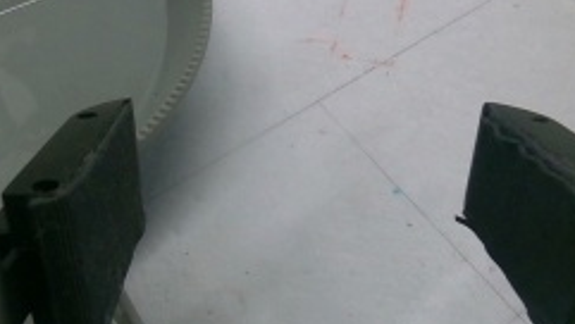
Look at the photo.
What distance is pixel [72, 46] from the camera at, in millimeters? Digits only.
192
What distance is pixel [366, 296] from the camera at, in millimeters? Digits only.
149
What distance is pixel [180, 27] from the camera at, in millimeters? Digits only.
188
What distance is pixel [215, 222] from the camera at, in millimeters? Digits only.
159
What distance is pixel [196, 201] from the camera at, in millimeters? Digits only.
162
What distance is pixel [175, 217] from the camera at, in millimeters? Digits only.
159
